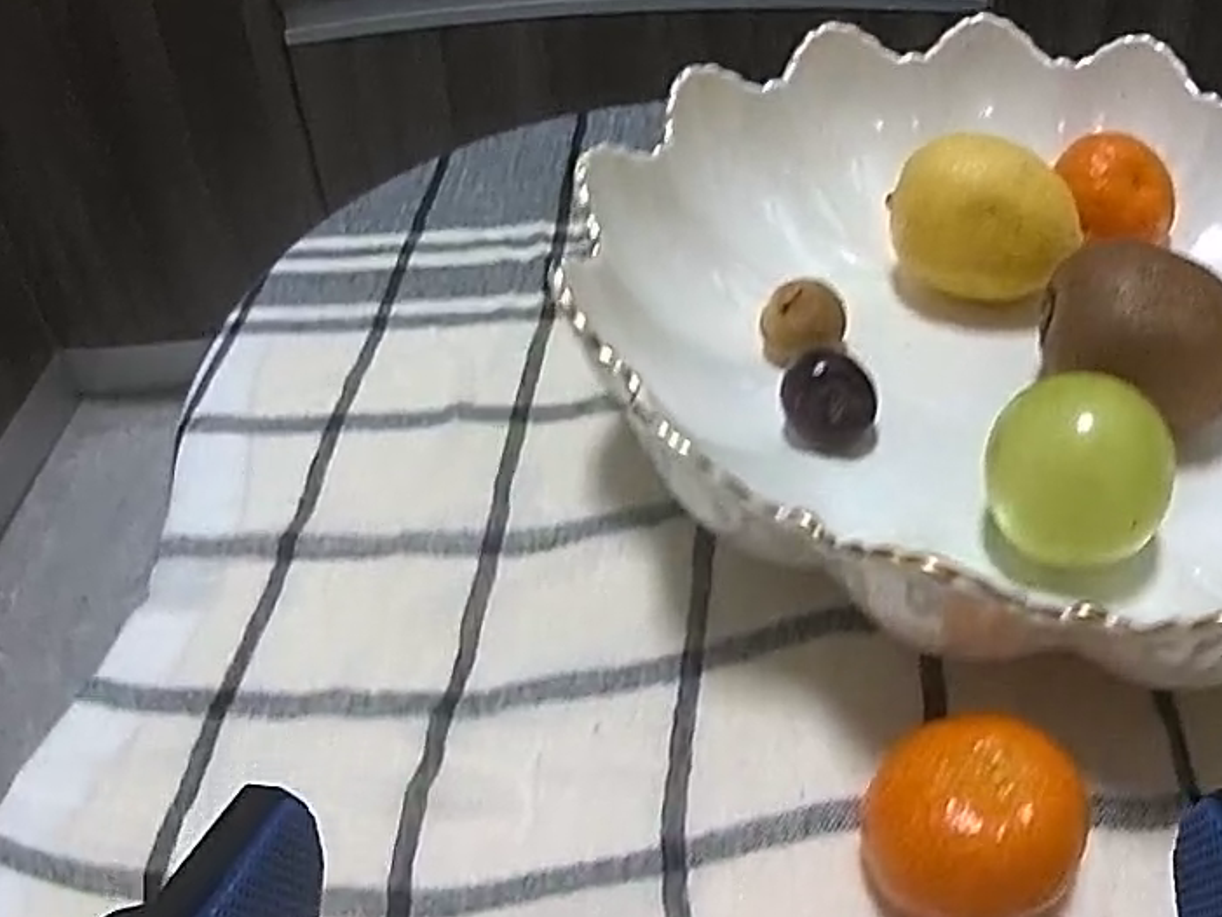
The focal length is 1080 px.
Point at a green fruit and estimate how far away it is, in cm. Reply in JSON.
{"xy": [1078, 448], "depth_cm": 24.4}
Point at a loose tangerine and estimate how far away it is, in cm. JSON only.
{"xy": [977, 823], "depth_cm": 19.4}
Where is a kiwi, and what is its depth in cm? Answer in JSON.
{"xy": [1146, 339], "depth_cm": 27.6}
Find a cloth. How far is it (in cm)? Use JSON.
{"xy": [448, 883], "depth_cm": 21.8}
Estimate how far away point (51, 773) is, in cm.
23.1
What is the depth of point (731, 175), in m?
0.348
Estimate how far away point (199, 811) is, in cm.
22.7
